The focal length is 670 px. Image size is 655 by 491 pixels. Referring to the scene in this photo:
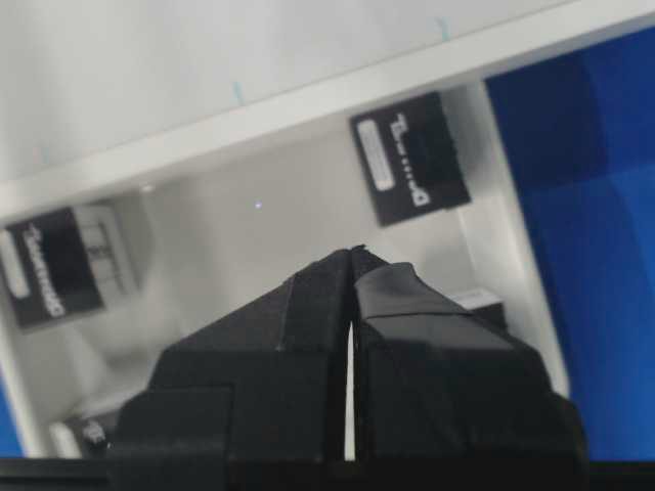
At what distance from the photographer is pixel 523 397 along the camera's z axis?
79 mm

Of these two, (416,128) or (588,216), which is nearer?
(416,128)

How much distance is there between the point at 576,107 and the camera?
0.373m

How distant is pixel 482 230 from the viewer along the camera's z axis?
1.207 ft

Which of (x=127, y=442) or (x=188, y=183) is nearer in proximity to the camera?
(x=127, y=442)

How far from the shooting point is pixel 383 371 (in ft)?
0.293

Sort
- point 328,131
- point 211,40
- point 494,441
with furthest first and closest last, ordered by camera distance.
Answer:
1. point 328,131
2. point 211,40
3. point 494,441

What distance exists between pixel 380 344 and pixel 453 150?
0.806 ft

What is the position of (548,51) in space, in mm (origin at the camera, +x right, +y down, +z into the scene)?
(105, -95, 311)

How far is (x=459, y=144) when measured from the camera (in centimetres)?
36.0

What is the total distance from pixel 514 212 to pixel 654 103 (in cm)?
10.8

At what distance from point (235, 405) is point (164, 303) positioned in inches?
12.49

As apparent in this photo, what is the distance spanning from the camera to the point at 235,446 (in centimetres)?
7.8

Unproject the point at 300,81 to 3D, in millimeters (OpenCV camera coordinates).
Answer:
(-11, -80, 306)

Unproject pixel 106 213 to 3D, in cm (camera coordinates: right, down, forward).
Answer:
(-11.9, -2.3, 36.5)

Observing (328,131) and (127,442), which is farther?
(328,131)

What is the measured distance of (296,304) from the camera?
111 mm

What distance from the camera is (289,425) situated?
7.8cm

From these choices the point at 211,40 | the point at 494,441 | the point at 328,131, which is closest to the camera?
the point at 494,441

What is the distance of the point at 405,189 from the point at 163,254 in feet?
0.486

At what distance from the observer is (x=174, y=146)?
1.019 feet

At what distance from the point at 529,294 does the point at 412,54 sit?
0.459 feet

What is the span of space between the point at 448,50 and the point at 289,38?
0.238ft
